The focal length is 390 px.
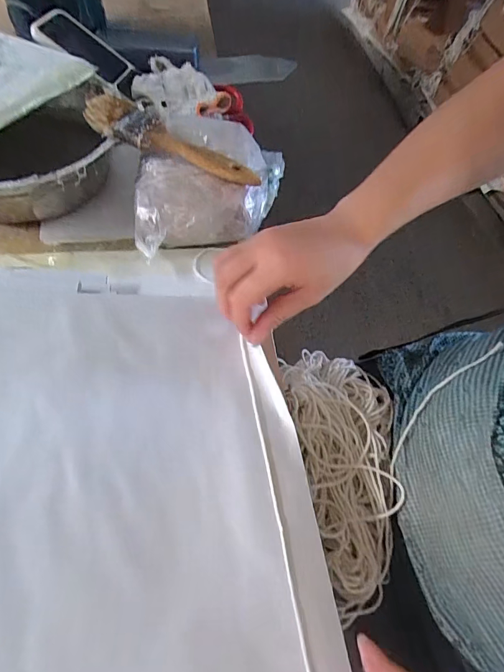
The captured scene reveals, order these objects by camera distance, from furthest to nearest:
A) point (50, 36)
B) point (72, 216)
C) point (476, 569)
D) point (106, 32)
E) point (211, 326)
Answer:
point (106, 32)
point (50, 36)
point (72, 216)
point (211, 326)
point (476, 569)

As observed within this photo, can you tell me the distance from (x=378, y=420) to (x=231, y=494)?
167 millimetres

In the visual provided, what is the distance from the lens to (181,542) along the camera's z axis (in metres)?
0.260

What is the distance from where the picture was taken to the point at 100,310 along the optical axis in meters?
0.324

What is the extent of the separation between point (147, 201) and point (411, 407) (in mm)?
317

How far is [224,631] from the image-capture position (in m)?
0.240

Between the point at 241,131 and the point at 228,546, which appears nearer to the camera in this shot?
the point at 228,546

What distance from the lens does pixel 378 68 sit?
80.69 inches

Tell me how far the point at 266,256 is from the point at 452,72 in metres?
1.979

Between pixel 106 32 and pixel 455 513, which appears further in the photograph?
pixel 106 32

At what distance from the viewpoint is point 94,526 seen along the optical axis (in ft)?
0.839

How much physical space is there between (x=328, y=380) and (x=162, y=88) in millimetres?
415

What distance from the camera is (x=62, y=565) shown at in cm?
23.9

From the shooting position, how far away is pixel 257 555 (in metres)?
0.260

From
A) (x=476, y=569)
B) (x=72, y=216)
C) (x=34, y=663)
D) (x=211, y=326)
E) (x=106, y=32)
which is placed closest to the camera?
(x=34, y=663)

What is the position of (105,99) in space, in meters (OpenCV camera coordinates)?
(-0.144, -0.232, 0.386)

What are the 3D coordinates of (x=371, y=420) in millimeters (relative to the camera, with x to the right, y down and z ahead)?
(112, 79, 369)

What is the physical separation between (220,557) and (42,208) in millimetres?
372

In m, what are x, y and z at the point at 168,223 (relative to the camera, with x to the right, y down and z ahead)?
(-0.080, -0.108, 0.376)

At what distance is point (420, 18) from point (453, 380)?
2553 mm

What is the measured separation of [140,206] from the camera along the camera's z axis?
37.9cm

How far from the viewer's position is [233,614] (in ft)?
0.803
